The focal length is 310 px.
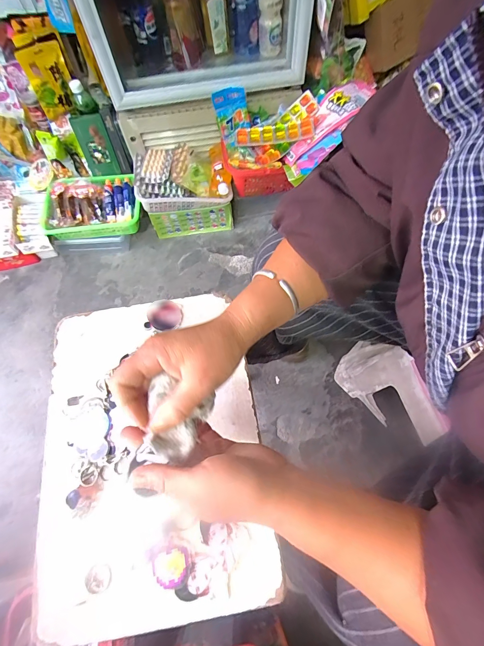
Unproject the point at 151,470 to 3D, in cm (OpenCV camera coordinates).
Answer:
(-6.8, 11.0, 23.4)

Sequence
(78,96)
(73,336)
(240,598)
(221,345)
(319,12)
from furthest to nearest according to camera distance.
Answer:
(78,96)
(319,12)
(73,336)
(240,598)
(221,345)

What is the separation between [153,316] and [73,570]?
27.1 centimetres

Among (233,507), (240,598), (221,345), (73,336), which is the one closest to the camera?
(233,507)

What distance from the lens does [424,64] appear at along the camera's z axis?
0.550 ft

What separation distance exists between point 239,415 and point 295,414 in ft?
1.428

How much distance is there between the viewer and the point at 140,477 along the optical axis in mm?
234

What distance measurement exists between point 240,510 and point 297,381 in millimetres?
595

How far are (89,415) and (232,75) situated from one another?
88.4 cm

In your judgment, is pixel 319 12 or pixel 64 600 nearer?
pixel 64 600

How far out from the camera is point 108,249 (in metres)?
0.967

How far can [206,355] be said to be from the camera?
250 millimetres

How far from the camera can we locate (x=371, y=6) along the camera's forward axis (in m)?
0.801

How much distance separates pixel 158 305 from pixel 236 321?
17.0 cm

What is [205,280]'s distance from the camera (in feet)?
2.997

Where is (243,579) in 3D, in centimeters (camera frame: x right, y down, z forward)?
(0.1, 23.9, 29.3)

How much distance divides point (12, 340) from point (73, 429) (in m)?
0.665

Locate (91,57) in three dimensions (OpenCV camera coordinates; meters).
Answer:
(-0.373, -0.658, 0.779)

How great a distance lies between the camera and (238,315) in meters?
0.282

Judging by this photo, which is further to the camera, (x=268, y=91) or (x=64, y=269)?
(x=64, y=269)

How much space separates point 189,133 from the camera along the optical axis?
89.4 cm

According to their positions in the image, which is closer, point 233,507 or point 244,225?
point 233,507

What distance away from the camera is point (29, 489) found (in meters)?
0.693
